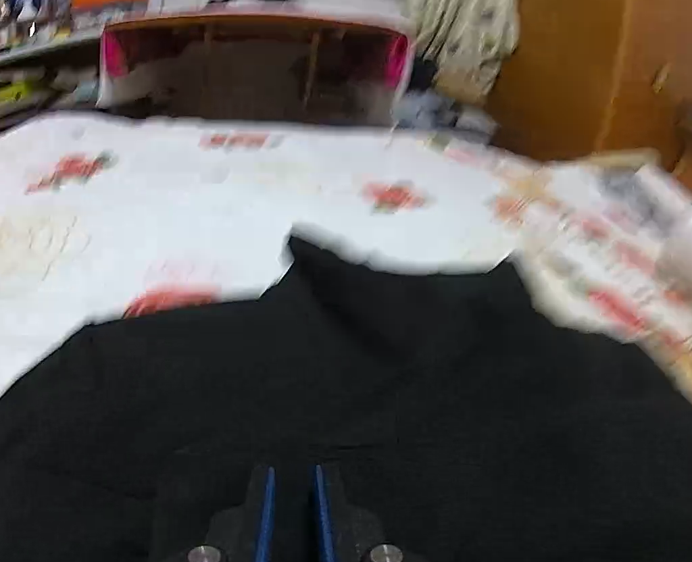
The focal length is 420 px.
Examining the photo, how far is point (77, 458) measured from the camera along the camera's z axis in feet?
0.43

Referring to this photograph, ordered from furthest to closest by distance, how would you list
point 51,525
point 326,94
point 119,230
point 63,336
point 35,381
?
point 326,94, point 119,230, point 63,336, point 35,381, point 51,525

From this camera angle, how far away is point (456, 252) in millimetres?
477

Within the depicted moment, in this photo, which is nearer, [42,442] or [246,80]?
[42,442]

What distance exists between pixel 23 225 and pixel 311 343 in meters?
0.41

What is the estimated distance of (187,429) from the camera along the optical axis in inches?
6.37

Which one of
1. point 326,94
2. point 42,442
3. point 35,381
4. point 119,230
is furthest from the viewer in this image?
point 326,94

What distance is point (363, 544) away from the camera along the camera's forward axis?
74 mm

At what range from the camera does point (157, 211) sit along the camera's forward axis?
1.462ft

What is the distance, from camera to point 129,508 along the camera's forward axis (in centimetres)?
12.0

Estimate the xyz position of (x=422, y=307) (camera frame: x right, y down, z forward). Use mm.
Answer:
(51, 16, 277)

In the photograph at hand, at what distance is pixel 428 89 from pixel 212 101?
77.2 cm

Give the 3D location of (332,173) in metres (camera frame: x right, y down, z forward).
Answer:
(-0.017, -0.171, 0.646)

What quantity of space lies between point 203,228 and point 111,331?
0.24 meters

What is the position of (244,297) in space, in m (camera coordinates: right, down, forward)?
(-0.061, 0.009, 0.249)

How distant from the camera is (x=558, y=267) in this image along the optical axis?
0.52 metres

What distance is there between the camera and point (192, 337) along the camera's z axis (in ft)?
0.69

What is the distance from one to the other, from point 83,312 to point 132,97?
1082 millimetres

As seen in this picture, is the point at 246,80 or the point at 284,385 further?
the point at 246,80

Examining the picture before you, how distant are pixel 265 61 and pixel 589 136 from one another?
46.43 inches

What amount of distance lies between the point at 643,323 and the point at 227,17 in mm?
1055

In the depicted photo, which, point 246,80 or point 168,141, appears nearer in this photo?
point 168,141

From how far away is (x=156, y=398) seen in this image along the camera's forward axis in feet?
0.56
